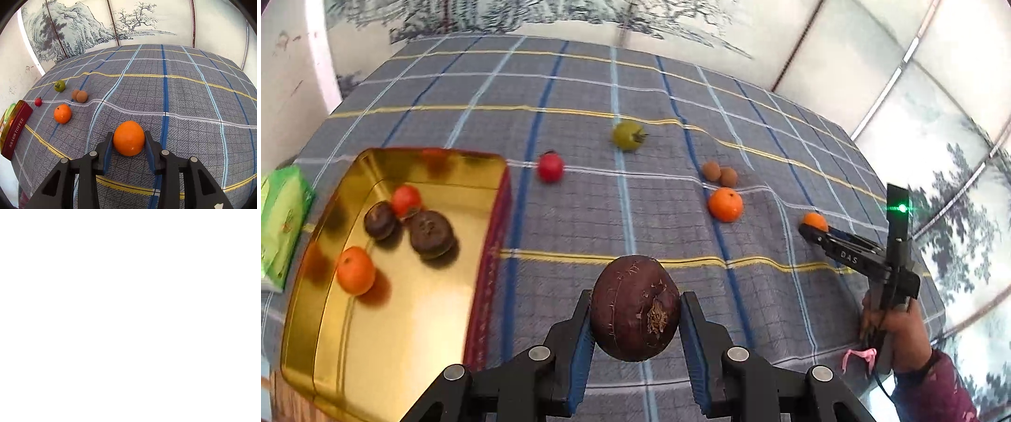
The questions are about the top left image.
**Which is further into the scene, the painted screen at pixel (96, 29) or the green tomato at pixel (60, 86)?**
the painted screen

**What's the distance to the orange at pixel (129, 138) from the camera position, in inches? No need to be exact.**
4 in

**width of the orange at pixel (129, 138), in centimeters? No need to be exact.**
4 cm

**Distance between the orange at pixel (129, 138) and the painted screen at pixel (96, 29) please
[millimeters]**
730 mm

